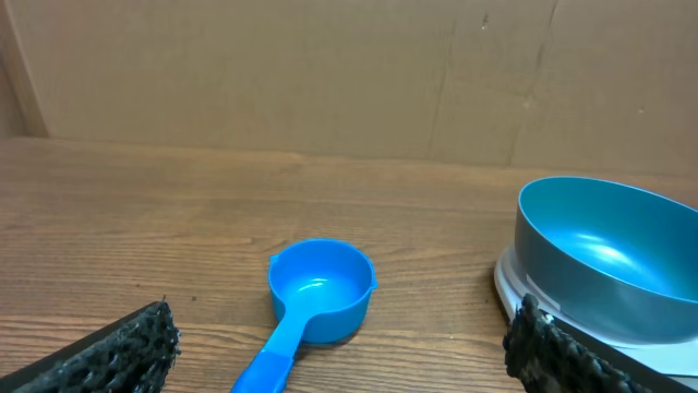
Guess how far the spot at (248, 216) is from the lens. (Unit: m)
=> 0.442 m
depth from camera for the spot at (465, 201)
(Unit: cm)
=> 50.8 cm
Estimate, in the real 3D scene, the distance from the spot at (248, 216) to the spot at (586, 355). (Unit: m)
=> 0.411 m
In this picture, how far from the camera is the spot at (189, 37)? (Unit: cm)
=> 54.0 cm
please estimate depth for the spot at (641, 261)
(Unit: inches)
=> 13.0 in
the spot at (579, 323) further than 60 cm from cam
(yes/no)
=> no
